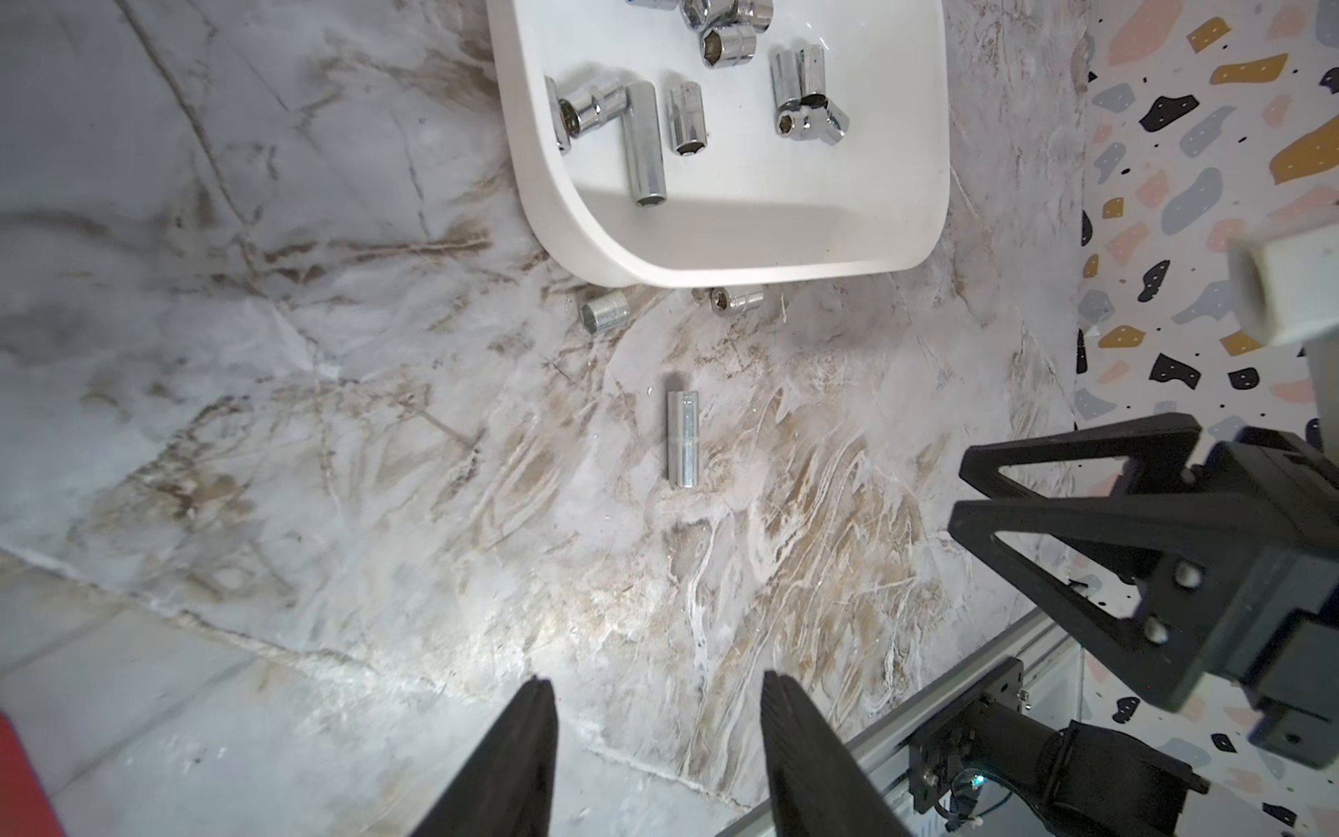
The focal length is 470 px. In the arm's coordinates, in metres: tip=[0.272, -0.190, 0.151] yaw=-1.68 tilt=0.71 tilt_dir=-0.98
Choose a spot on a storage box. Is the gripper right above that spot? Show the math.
Storage box: at (724, 273)
Going straight down, the gripper lands at: (493, 546)
Offset right in the picture ≈ 0.071 m
Offset up in the picture ≈ 0.106 m
Picture right, in the arm's axes = (cos(yaw), sin(yaw)) = (cos(-1.68), sin(-1.68)) = (-0.109, -0.994)
Picture up, in the arm's axes = (-sin(yaw), cos(yaw)) = (0.994, -0.109)
Move = offset right * picture right + offset up * picture up = 0.071 * (-0.109, -0.994) + 0.106 * (0.994, -0.109) = (0.098, -0.082) m
Goal = tip + move = (0.272, -0.190) + (0.098, -0.082) = (0.370, -0.272) m
Distance to move = sqrt(0.098^2 + (-0.082)^2) = 0.128 m
Lined up (within 0.02 m)? 0.128 >= 0.02, so no
